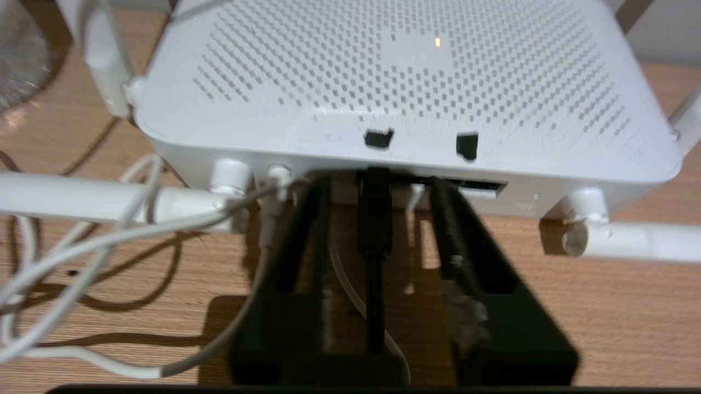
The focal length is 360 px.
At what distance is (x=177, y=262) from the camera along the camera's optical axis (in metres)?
0.13

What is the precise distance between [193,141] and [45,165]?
7.8cm

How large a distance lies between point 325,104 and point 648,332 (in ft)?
0.49

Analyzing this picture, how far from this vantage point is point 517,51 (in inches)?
5.91

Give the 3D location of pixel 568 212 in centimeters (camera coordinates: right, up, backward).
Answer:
(8.4, -0.4, -13.7)

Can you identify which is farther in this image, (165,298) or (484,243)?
(165,298)

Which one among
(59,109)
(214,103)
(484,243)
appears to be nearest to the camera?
(484,243)

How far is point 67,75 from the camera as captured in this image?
171 mm

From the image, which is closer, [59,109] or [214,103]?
[214,103]

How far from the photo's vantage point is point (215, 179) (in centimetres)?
12.2

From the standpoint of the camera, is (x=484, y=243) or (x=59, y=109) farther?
(x=59, y=109)

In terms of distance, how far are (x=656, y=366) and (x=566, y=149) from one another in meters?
0.09

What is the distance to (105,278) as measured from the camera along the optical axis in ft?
0.42

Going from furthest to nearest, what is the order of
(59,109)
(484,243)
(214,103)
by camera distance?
(59,109) > (214,103) > (484,243)

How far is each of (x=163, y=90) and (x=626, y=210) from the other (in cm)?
20.0

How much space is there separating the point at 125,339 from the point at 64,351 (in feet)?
0.06

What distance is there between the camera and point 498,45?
5.93 inches

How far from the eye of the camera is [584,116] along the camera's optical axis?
13.8cm

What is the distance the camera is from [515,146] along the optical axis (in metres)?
0.13

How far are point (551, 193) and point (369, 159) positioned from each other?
7.3 centimetres

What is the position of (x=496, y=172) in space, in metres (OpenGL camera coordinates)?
(0.051, 0.011, -0.125)

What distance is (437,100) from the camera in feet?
0.44

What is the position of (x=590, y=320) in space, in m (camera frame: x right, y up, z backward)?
(0.092, -0.045, -0.136)
